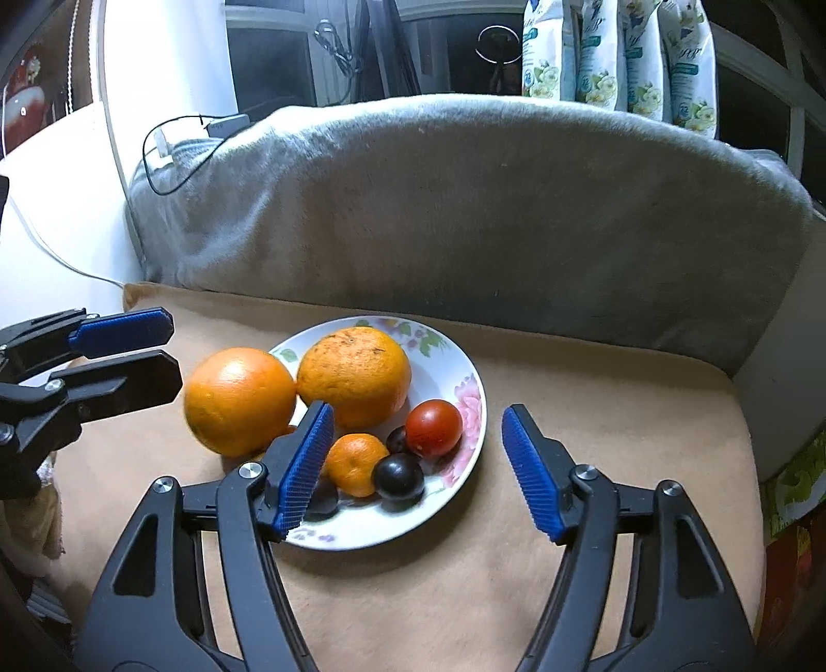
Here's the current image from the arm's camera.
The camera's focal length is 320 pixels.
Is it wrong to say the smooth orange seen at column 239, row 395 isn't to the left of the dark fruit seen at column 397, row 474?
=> yes
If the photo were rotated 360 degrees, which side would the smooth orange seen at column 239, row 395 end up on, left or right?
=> left
